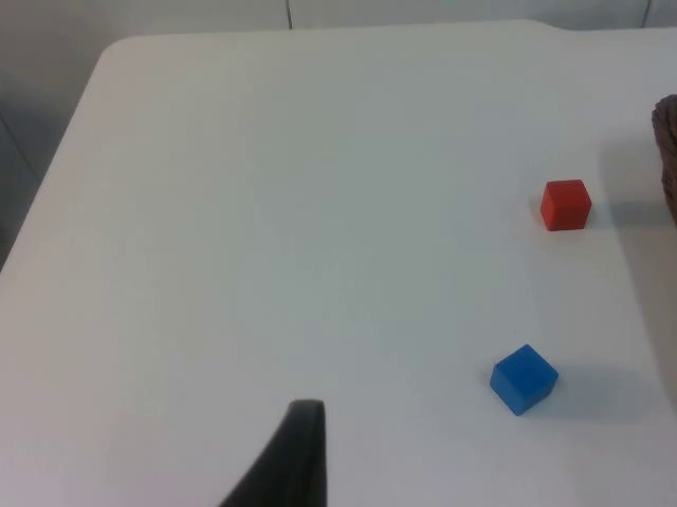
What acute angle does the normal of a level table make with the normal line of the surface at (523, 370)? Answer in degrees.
1
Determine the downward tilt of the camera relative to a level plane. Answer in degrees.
49
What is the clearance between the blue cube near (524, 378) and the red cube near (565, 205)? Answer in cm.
13.2
